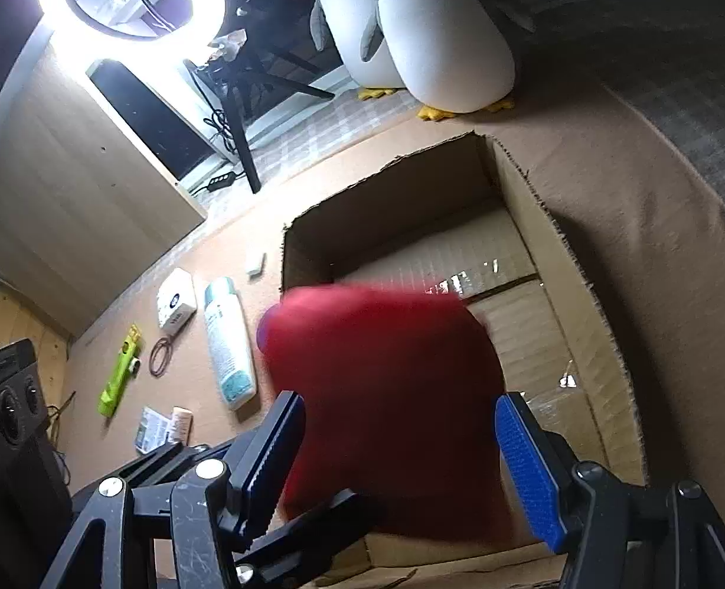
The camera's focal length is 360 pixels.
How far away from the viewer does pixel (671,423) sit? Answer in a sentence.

The distance from the camera to pixel (671,423) is 0.142 m.

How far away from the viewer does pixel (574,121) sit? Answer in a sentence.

The distance from the camera to pixel (574,121) is 0.268 m.

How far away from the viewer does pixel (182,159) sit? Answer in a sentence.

The distance from the camera to pixel (182,159) is 0.603 m.

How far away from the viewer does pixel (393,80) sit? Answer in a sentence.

The distance from the camera to pixel (393,80) is 0.407 m.

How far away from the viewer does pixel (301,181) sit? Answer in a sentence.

The distance from the camera to pixel (301,181) is 0.430 m.

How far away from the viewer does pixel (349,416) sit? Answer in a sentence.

The distance from the camera to pixel (349,416) is 0.121 m.

